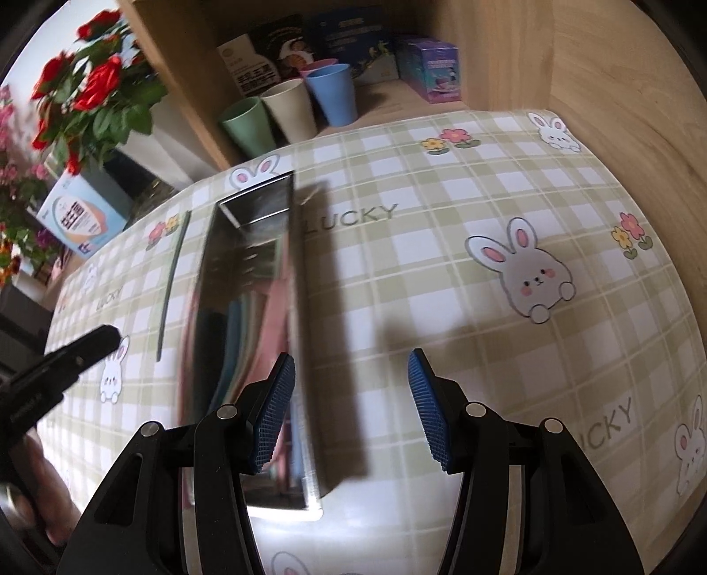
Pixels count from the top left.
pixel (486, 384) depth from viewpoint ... 0.156 metres.
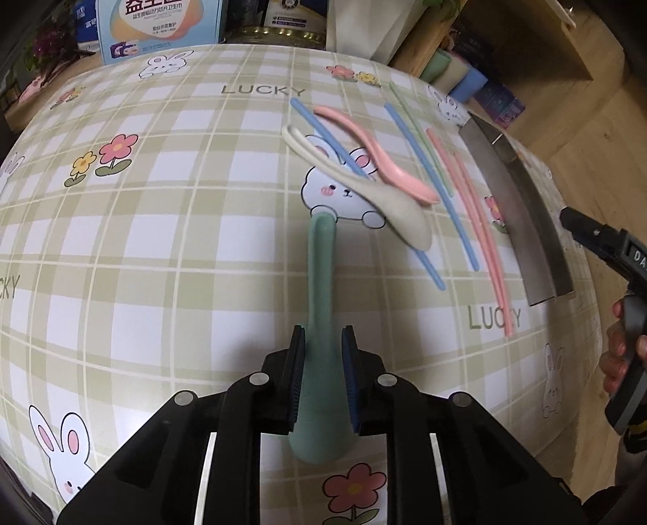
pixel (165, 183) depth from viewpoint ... 0.147 metres.
